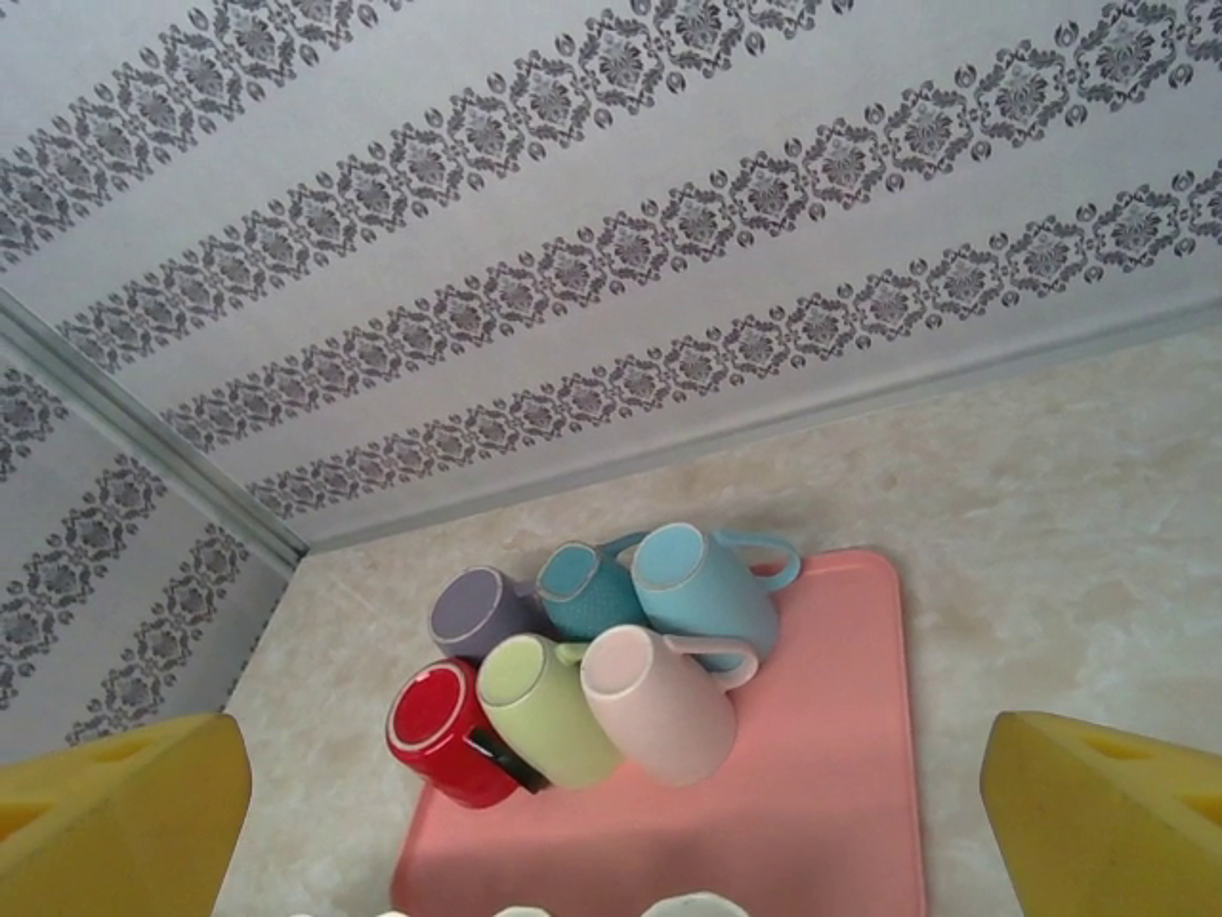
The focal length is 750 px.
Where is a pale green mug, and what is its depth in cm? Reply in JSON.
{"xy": [527, 682], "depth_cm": 49.5}
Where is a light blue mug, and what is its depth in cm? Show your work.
Pixel: (697, 591)
Endpoints: (697, 636), (727, 529)
Apparent size = √((727 − 697)² + (636 − 529)²) = 111 px
True size ≈ 7.5 cm
Distance = focal length × true size / apparent size = 750 × 7.5 / 111 = 50.7 cm
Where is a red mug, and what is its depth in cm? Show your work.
Pixel: (440, 730)
Endpoints: (412, 678), (492, 805)
Apparent size = √((492 − 412)² + (805 − 678)²) = 150 px
True size ≈ 11.3 cm
Distance = focal length × true size / apparent size = 750 × 11.3 / 150 = 56.5 cm
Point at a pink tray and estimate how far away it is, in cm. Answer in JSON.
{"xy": [804, 826], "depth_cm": 45.1}
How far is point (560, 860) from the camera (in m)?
0.514
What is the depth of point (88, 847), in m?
0.067
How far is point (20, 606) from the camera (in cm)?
74.2
